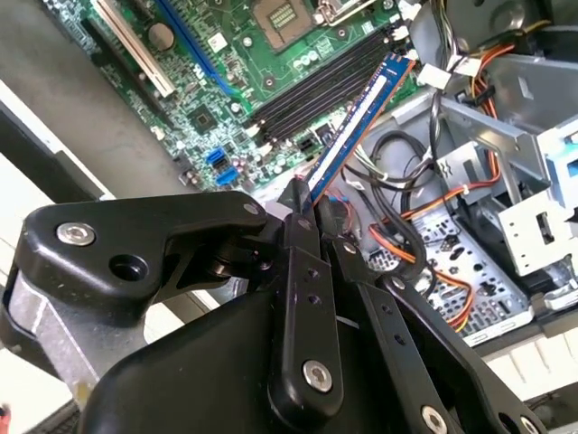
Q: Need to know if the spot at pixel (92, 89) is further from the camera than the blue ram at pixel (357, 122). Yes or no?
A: Yes.
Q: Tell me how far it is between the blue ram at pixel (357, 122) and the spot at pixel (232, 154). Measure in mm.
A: Approximately 229 millimeters.
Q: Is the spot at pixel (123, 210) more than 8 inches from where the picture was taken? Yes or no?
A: No.
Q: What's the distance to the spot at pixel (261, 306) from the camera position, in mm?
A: Approximately 81 millimeters.
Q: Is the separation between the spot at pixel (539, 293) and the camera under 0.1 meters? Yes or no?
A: No.
